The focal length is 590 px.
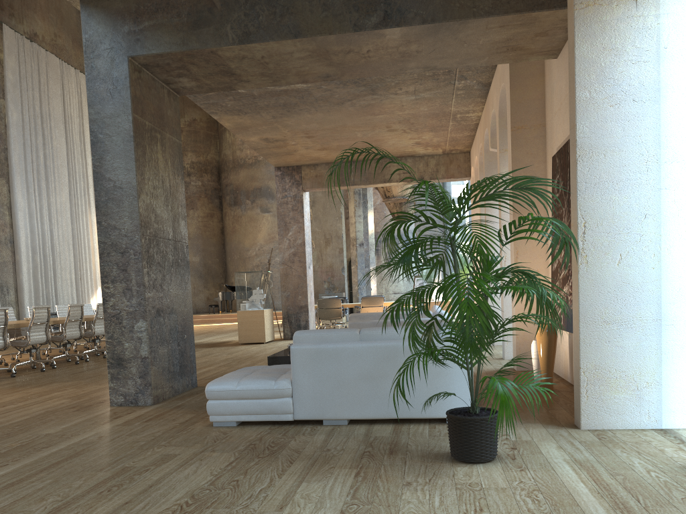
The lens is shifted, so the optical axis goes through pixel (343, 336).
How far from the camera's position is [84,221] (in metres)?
19.3

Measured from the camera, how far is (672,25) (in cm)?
3167

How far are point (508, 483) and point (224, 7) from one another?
4.75 meters

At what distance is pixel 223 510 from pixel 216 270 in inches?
1053

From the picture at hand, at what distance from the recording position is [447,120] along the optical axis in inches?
394

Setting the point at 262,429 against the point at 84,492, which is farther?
the point at 262,429

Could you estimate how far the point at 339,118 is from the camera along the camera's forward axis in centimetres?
962

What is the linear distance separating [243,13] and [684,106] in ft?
120

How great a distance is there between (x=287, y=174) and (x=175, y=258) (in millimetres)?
7301

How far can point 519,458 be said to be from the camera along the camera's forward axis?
11.1 ft

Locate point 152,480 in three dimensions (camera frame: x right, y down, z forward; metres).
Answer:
(-1.07, 0.81, 3.30)

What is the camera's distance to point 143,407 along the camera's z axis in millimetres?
5567

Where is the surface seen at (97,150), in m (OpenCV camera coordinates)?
(-2.31, -1.75, 5.55)

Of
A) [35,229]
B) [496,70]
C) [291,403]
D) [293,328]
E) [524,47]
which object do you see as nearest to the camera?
[291,403]

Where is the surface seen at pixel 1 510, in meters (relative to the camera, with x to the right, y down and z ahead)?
(-1.68, 0.86, 2.91)

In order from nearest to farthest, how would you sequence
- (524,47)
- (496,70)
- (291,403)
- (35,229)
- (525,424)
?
(525,424)
(291,403)
(524,47)
(496,70)
(35,229)

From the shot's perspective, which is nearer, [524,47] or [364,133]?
[524,47]

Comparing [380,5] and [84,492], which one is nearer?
[84,492]

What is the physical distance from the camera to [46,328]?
9.38 meters

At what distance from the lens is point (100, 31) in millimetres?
5451

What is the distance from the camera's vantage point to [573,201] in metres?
3.96

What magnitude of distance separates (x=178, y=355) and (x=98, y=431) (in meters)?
1.75

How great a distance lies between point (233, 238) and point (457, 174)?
17006 millimetres
